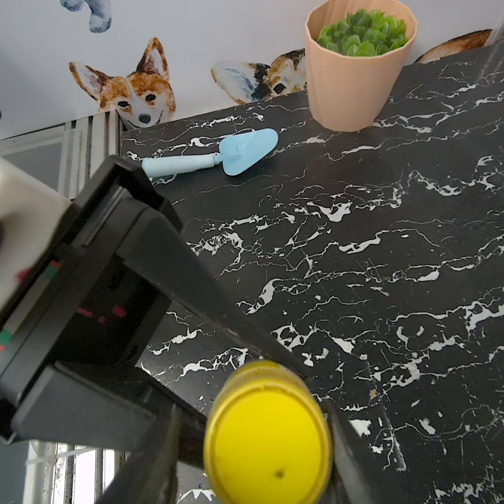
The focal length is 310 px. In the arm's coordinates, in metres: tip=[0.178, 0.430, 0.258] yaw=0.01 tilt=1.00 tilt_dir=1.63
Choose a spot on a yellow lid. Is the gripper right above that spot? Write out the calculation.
Yellow lid: at (266, 447)
Spot straight below the gripper: (253, 424)
Offset right in the picture ≈ 0.004 m
Offset up in the picture ≈ -0.006 m
Picture right, in the arm's axes = (cos(yaw), sin(yaw)) = (cos(0.01), sin(0.01)) = (1.000, 0.010)
Picture up, in the arm's axes = (-sin(yaw), cos(yaw)) = (-0.010, 1.000)
Move = offset right · picture right + offset up · picture up = 0.004 · (1.000, 0.010) + (-0.006) · (-0.010, 1.000) = (0.004, -0.006) m
Target = tip + move = (0.178, 0.430) + (0.004, -0.006) = (0.182, 0.424) m
Length of the move = √(0.004² + (-0.006)²) = 0.007 m
Lined up (within 0.02 m)? 0.007 < 0.02, so yes
